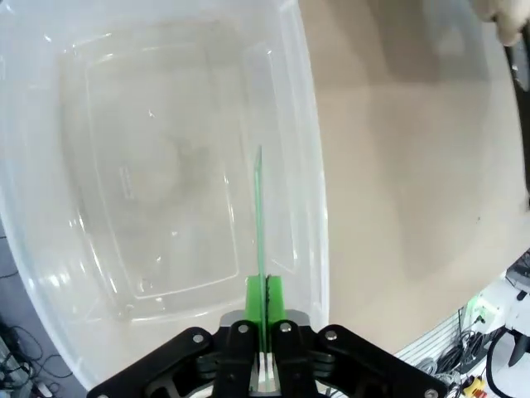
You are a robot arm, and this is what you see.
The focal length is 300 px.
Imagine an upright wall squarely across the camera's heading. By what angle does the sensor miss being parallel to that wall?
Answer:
68 deg
